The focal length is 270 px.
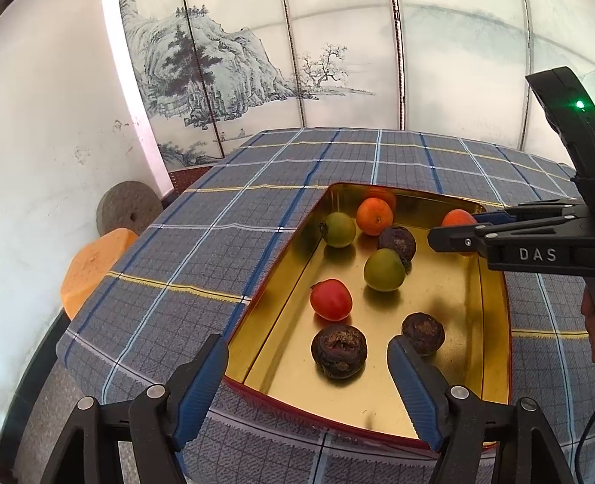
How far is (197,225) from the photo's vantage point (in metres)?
0.37

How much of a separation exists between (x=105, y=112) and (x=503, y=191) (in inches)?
72.02

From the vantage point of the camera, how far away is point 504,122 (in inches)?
26.71

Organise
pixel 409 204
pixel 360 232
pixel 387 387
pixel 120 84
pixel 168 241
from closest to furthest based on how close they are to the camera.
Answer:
pixel 387 387 < pixel 409 204 < pixel 360 232 < pixel 168 241 < pixel 120 84

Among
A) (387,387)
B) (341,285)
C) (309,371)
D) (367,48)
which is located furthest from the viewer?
(367,48)

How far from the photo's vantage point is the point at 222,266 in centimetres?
28.6

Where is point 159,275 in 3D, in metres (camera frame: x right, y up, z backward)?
(-0.170, -0.038, -0.291)

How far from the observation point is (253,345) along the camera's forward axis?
184mm

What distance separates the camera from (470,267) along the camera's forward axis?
0.743 feet

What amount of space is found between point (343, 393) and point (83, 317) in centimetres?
33.1

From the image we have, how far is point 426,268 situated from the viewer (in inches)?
9.33

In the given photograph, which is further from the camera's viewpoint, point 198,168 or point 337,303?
point 198,168

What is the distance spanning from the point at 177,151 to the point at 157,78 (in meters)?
0.51

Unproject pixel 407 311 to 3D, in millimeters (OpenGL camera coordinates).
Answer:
(93, -57, -204)

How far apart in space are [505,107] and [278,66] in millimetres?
955

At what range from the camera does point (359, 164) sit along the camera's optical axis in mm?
445

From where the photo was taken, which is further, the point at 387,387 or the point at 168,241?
the point at 168,241

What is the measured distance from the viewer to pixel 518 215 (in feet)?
0.49

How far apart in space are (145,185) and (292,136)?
1237 millimetres

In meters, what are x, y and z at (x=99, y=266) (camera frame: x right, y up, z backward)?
(-0.592, -0.056, -0.627)

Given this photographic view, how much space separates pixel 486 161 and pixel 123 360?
2.185 ft

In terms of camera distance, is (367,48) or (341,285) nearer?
(341,285)

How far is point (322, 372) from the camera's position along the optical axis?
0.17 m
